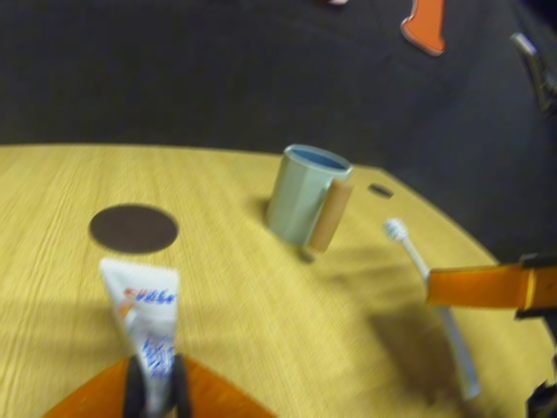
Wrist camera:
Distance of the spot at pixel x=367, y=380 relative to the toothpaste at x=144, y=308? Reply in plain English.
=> The distance is about 20.4 centimeters.
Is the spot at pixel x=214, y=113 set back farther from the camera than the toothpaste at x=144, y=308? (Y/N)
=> Y.
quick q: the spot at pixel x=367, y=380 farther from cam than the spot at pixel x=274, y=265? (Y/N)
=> N.
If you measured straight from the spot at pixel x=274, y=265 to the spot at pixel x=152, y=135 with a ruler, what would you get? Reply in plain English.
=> Close to 37.5 centimeters.
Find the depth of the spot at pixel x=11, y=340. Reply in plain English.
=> Its depth is about 13.5 centimeters.
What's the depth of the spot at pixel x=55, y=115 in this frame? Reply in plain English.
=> It's roughly 41.4 centimeters from the lens.
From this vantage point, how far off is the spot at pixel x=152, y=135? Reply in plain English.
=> Around 52.6 centimeters.
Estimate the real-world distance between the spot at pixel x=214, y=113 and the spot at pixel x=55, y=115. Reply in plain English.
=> I get 29.2 centimeters.
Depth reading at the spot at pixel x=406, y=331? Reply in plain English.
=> It's 28.7 centimeters away.
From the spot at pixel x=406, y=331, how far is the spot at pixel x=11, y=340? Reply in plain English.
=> Best guess: 35.8 centimeters.
